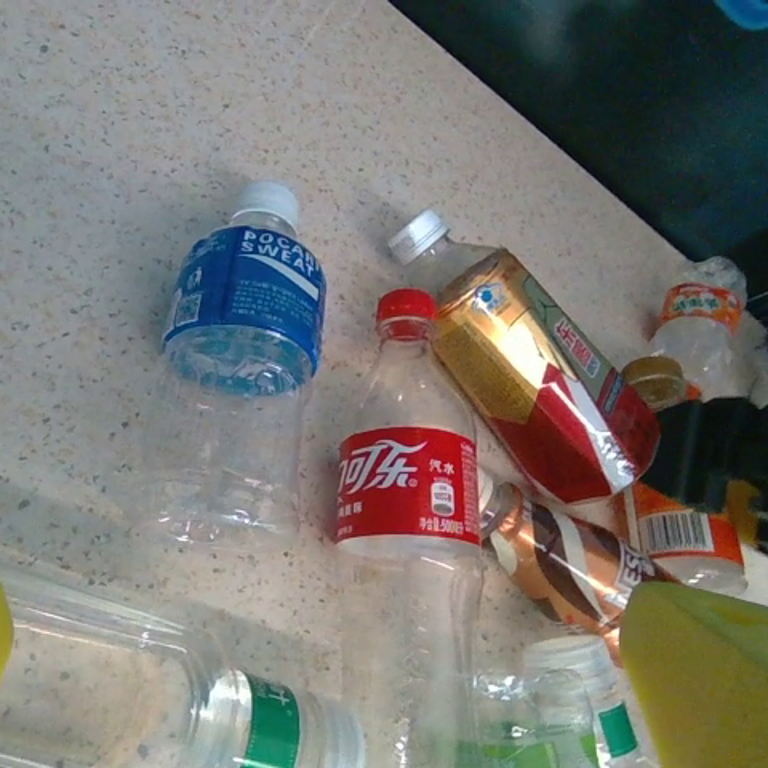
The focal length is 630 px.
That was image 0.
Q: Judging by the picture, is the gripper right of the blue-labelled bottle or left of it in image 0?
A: right
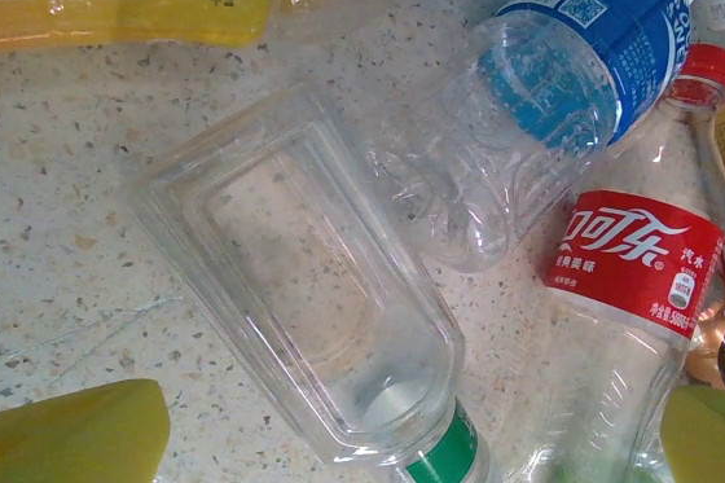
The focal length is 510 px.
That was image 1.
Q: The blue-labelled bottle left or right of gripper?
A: right
